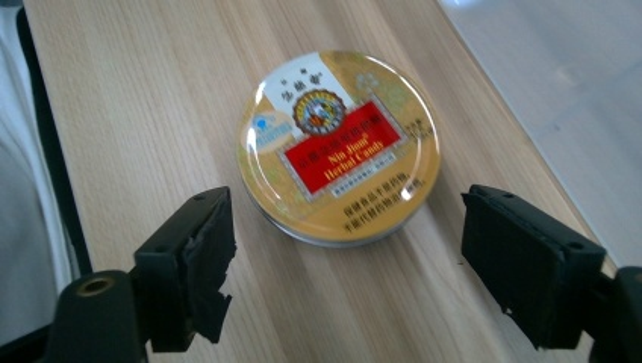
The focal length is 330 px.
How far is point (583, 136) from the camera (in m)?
0.14
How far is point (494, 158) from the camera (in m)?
0.13
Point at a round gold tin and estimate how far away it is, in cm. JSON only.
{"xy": [339, 158], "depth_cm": 10.8}
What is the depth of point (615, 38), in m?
0.15
